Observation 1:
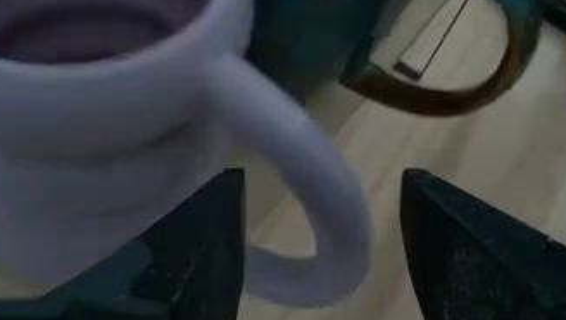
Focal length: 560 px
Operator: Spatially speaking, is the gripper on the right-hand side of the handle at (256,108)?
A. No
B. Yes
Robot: B. Yes
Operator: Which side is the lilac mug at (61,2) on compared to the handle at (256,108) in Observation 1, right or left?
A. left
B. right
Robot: A. left
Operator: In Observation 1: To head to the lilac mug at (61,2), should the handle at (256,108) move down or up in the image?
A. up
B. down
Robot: A. up
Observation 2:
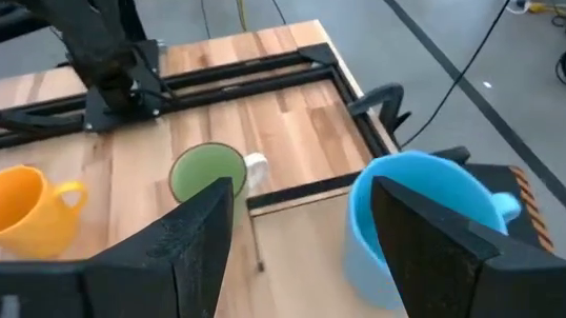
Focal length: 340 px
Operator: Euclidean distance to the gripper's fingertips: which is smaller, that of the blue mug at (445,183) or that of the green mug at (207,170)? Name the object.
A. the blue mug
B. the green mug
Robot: A. the blue mug
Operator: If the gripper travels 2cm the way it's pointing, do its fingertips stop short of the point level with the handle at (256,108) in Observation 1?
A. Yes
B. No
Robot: B. No
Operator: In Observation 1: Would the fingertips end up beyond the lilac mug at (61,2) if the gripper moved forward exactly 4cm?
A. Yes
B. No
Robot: B. No
